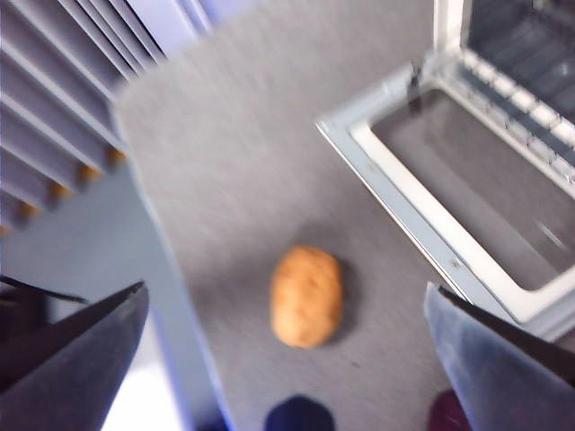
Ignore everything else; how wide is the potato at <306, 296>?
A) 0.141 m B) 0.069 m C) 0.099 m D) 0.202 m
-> B
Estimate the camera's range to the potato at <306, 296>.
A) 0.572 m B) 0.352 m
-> B
